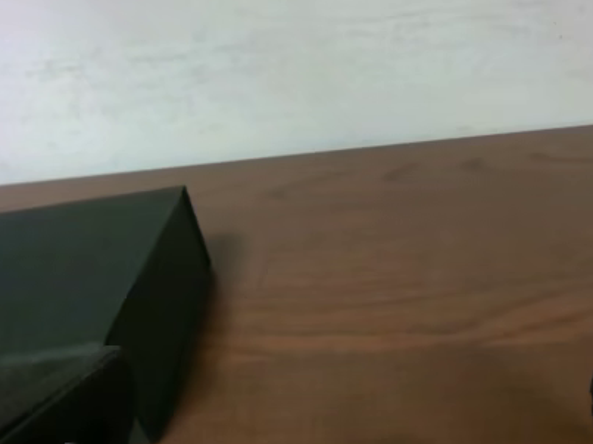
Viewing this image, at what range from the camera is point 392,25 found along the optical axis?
1.772 ft

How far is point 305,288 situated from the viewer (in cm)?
39.5

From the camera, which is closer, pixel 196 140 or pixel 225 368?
pixel 225 368

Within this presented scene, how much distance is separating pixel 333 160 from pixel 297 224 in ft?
0.480

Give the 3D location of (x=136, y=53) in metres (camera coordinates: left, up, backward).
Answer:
(0.196, 0.209, -0.613)

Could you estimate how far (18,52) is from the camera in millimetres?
640

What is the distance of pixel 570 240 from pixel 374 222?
176mm

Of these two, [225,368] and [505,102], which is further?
[505,102]

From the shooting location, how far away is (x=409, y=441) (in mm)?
263

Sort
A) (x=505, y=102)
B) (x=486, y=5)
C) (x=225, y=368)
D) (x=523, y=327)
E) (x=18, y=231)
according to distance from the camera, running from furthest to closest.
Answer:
(x=505, y=102), (x=486, y=5), (x=18, y=231), (x=225, y=368), (x=523, y=327)

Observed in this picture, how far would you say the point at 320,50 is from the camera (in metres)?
0.570

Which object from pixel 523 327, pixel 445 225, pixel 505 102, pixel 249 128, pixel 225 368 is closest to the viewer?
pixel 523 327

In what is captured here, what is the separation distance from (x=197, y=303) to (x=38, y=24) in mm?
445

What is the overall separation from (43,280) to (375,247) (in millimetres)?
251

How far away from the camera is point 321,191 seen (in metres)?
0.535

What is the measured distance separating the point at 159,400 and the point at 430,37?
466mm

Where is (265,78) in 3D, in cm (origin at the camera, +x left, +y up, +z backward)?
(3.7, 17.9, -60.1)

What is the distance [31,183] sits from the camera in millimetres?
713

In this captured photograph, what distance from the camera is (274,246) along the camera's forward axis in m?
0.458

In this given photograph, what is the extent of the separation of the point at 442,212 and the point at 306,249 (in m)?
0.136

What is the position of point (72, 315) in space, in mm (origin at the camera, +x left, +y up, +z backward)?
(123, -52, -285)

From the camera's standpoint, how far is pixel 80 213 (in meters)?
0.398

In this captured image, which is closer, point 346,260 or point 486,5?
point 346,260
